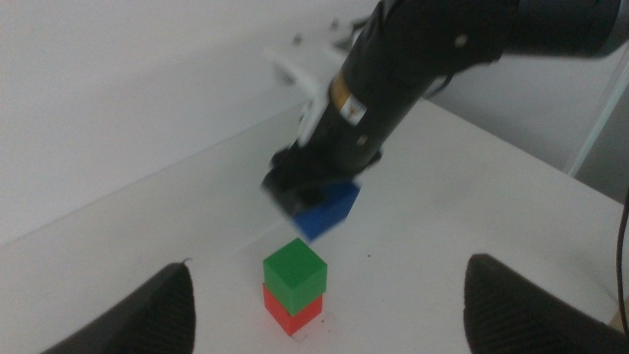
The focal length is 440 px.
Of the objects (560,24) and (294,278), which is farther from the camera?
(294,278)

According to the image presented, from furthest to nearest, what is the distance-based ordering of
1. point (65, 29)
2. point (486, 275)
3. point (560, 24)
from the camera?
point (65, 29)
point (560, 24)
point (486, 275)

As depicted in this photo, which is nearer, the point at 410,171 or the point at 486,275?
the point at 486,275

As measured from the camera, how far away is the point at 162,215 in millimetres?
653

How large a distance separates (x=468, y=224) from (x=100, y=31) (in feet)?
1.792

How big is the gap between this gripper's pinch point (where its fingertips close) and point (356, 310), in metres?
0.444

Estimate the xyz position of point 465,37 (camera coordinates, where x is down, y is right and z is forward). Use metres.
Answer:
(-0.068, 0.070, 0.213)

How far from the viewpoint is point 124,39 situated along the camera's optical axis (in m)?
0.573

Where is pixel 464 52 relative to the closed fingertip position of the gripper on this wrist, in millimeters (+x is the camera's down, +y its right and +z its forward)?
(-90, 67, 98)

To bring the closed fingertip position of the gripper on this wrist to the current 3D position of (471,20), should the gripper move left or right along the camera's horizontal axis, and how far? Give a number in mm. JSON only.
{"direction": "right", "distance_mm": 67}

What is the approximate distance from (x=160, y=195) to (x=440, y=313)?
0.438 meters

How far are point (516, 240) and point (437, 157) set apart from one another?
0.183 m

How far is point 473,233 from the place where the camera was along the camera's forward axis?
0.624m

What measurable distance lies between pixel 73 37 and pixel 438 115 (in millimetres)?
588

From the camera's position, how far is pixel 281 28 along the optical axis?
0.731 m

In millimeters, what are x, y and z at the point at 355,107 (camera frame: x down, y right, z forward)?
(-44, 22, 270)

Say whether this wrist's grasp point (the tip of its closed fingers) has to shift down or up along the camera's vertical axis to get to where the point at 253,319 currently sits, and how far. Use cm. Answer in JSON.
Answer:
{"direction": "down", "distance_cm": 13.9}

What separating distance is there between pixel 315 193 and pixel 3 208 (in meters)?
0.479

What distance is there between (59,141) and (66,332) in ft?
0.799

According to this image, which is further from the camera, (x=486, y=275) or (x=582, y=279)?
(x=582, y=279)

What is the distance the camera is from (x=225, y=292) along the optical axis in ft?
1.841

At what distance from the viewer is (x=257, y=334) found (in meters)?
0.520

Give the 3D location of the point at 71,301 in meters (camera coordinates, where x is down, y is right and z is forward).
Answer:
(0.152, -0.309, 0.557)

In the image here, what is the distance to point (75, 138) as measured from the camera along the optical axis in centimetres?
60.1

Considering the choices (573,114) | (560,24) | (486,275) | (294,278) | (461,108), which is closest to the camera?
(486,275)

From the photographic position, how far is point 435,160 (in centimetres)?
72.8

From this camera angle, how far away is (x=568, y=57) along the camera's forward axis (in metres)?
0.219
